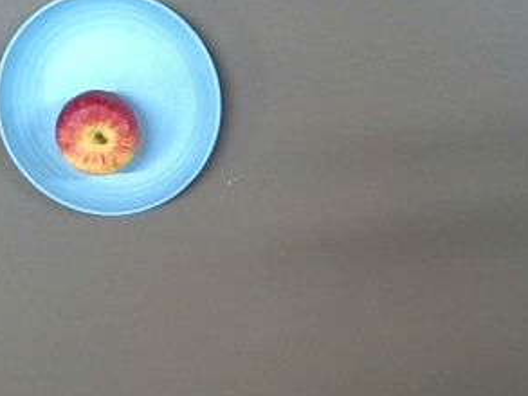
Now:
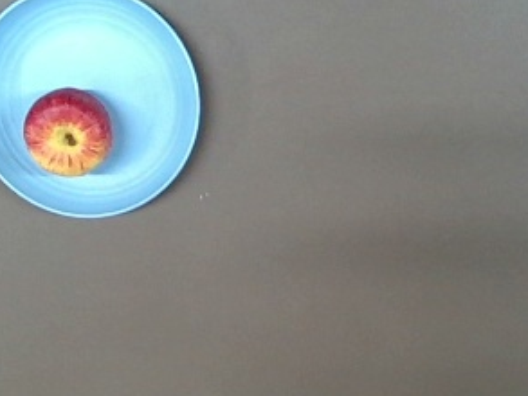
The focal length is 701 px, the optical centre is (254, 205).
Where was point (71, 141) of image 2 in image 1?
[102, 140]
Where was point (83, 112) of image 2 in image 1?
[111, 110]
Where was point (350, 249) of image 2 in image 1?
[379, 216]
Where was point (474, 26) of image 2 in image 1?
out of view
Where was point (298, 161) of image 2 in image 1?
[319, 136]
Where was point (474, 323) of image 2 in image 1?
[507, 274]
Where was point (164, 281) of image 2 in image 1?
[203, 269]
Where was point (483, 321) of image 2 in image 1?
[516, 271]
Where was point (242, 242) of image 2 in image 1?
[274, 221]
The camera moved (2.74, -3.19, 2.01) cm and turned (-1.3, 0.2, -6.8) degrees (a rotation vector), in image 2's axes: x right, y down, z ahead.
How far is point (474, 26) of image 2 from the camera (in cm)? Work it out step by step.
Same point in image 1: out of view, so can't triangulate
Depth by eye ≈ 60.3 cm
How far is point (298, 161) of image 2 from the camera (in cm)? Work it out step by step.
Same point in image 1: (319, 136)
Lens distortion: small
Corrected for the turn = (319, 136) rotated by (1.3, -0.2, 6.8) degrees = (325, 128)
Shift in y = 128 − 161 = -33 px
Pixels from centre = 128 − 205 = -77 px
Depth = (focal length × move down − pixels from centre × move ahead) / shift = (701 × (-3.19) − (-77) × 2.01) / (-33) = (-2236.19 − (-154.77)) / (-33) = -2081.42 / (-33) = 63.1 cm
